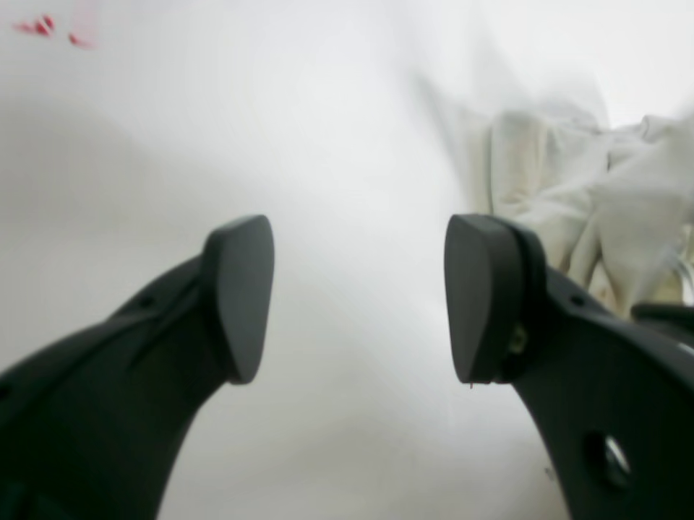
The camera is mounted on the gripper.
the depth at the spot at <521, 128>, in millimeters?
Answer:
302 millimeters
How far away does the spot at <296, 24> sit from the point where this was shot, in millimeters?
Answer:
233 millimeters
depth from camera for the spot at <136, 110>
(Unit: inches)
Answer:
7.3 inches
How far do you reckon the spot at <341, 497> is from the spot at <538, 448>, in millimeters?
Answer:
165 millimeters
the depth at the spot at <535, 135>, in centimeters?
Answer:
30.1 centimeters
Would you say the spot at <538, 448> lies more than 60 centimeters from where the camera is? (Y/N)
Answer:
N
